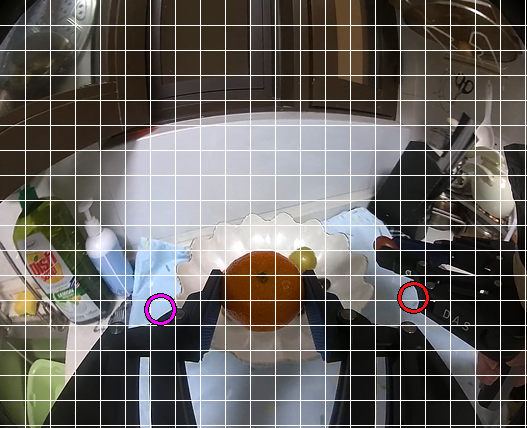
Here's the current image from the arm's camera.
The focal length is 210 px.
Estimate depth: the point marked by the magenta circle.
11.3 inches
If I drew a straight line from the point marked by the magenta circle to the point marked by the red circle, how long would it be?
17.4 inches
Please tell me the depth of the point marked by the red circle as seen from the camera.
11.4 inches
